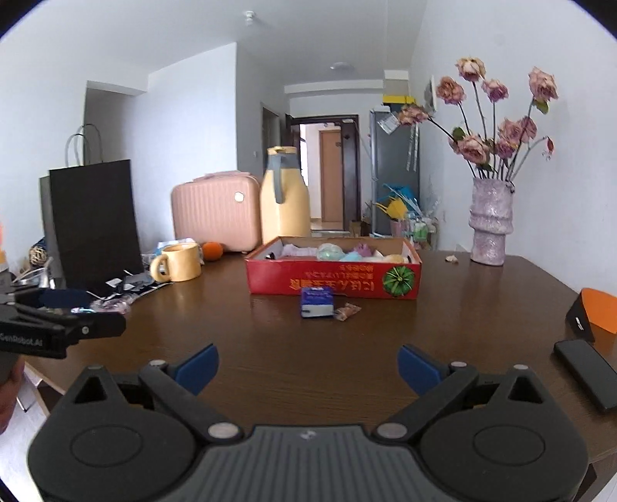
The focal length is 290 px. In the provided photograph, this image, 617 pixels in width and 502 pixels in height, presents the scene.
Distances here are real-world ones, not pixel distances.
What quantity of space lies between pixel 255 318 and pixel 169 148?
3.367m

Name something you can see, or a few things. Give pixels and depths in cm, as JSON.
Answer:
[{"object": "tissue pack", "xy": [316, 302], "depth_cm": 45.3}, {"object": "red box", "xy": [331, 280], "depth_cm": 52.1}]

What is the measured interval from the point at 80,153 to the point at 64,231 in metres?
2.672

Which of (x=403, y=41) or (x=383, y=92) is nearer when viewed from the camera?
(x=403, y=41)

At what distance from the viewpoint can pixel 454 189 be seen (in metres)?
1.714

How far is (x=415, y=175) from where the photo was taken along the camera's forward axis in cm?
299.2

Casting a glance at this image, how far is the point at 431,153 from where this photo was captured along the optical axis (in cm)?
231.0

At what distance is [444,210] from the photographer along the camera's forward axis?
1.992 metres

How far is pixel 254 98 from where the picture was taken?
3.109 meters

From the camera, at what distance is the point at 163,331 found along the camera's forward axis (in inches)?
16.71

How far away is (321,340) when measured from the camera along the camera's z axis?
15.57 inches

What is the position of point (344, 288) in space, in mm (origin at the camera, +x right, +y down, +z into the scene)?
(65, 21, 522)

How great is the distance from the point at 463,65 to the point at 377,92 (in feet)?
14.737

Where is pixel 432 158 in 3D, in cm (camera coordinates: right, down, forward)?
(111.1, -106.7, 226.7)

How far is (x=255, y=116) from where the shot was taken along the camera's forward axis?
10.592 feet

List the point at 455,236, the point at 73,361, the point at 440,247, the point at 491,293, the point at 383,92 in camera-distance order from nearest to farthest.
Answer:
the point at 73,361, the point at 491,293, the point at 455,236, the point at 440,247, the point at 383,92

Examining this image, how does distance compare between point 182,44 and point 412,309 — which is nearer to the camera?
point 412,309

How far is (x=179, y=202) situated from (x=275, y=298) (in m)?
0.537
